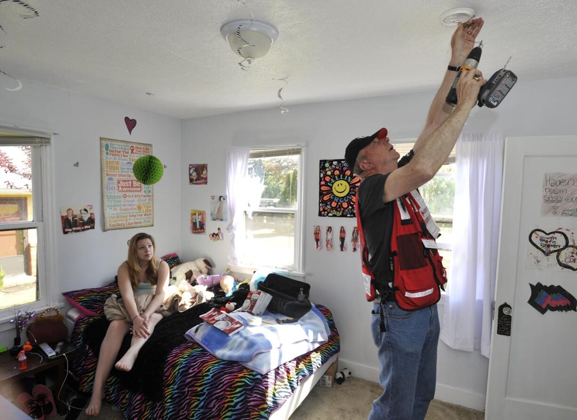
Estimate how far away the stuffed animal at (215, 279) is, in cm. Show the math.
Endpoints: (197, 284), (234, 278)
Real span ≈ 40.3 cm
Apparent span = sqrt((234 - 197)^2 + (284 - 278)^2) = 37 px
Focal length ≈ 330 px
Distance = focal length * real span / apparent span = 330 * 40.3 / 37 = 359.4 cm
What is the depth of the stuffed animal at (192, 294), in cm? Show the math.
Endpoints: (178, 294), (214, 294)
Real span ≈ 33.1 cm
Apparent span = 214 - 178 = 36 px
Distance = focal length * real span / apparent span = 330 * 33.1 / 36 = 303.4 cm
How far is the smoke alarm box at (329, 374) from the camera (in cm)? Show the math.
Endpoints: (336, 357), (330, 387)
Real span ≈ 27.1 cm
Apparent span = sqrt((336 - 330)^2 + (387 - 357)^2) = 31 px
Distance = focal length * real span / apparent span = 330 * 27.1 / 31 = 288.5 cm
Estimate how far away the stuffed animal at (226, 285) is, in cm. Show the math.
Endpoints: (226, 274), (226, 293)
Real span ≈ 19.4 cm
Apparent span = 293 - 274 = 19 px
Distance = focal length * real span / apparent span = 330 * 19.4 / 19 = 336.9 cm
